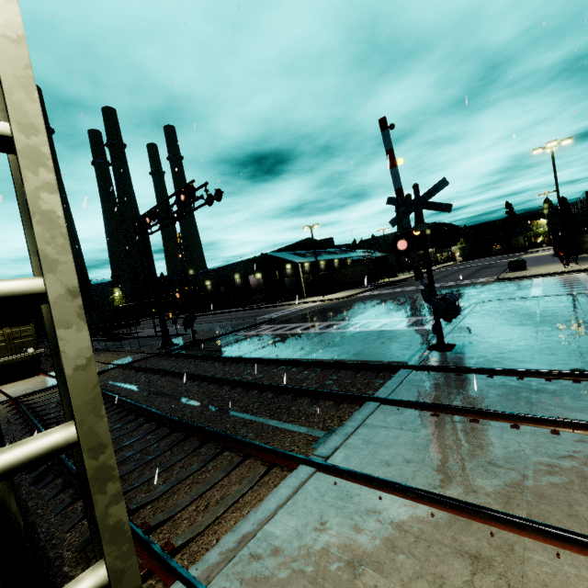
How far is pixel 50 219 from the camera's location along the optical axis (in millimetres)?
903

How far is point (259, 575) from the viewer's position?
302 centimetres

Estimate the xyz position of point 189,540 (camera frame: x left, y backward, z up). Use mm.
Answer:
(1329, -3748, -3145)

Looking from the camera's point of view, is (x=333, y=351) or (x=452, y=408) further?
(x=333, y=351)

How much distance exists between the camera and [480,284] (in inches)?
1013

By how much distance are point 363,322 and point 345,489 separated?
46.8 ft

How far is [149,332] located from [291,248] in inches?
1022

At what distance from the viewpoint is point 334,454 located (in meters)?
4.81

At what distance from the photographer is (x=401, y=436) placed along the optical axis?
496 cm

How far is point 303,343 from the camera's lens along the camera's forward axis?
14.9 meters

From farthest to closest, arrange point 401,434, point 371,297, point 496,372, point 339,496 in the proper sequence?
point 371,297
point 496,372
point 401,434
point 339,496

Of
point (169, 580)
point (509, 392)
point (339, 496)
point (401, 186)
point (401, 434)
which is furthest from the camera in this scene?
point (401, 186)

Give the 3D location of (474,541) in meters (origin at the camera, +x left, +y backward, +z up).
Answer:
(-1.82, -2.96, -2.50)

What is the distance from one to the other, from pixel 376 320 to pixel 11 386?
20834 mm

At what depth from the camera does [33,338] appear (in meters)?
18.8

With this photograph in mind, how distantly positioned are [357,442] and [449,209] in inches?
271

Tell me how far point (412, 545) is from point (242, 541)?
1.89 m

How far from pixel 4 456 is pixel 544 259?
48253mm

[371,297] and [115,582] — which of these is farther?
[371,297]

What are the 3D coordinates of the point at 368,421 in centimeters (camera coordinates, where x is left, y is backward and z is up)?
(-144, -566, -245)

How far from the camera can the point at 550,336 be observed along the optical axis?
27.9 feet

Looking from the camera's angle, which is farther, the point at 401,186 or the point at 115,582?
the point at 401,186

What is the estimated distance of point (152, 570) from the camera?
3379 millimetres
